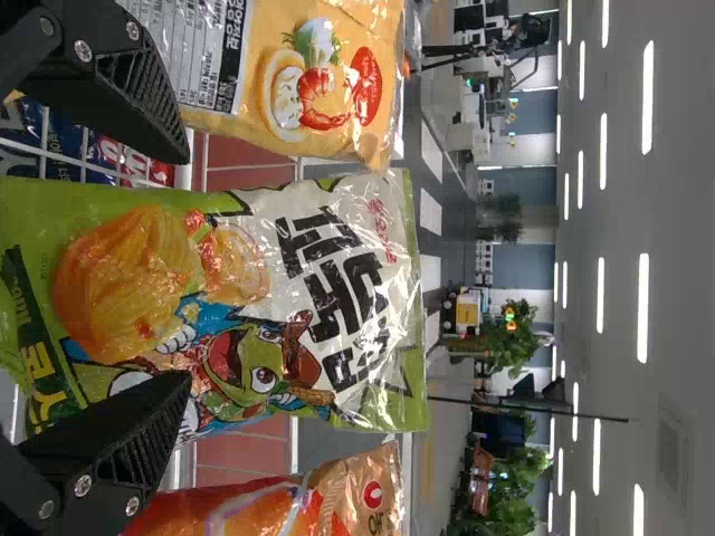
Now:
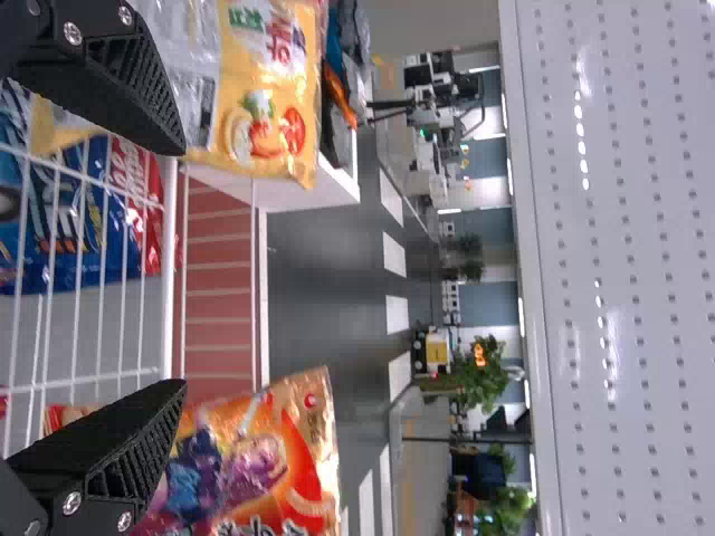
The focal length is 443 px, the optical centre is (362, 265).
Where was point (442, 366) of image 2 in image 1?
[472, 328]
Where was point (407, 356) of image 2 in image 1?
[436, 316]
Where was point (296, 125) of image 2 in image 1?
[369, 77]
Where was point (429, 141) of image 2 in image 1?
[476, 92]
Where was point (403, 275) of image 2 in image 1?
[438, 233]
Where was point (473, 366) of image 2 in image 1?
[502, 330]
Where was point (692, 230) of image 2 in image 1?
out of view
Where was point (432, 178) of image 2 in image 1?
[476, 132]
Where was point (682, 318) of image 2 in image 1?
out of view
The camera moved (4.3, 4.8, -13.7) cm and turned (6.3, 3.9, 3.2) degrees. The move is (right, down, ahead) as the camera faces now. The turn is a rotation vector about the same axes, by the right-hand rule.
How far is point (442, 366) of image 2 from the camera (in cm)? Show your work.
In image 1: (472, 328)
Lens distortion: small
Corrected for the turn = (472, 328) rotated by (-6.3, -3.9, -3.2) degrees = (447, 372)
Parallax in y = 372 - 366 = 6 px, too small to triangulate
Estimated depth ≈ 713.1 cm
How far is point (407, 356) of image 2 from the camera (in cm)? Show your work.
In image 1: (436, 316)
Lens distortion: small
Corrected for the turn = (436, 316) rotated by (-6.3, -3.9, -3.2) degrees = (410, 362)
Parallax in y = 362 - 356 = 6 px, too small to triangulate
Estimated depth ≈ 665.1 cm
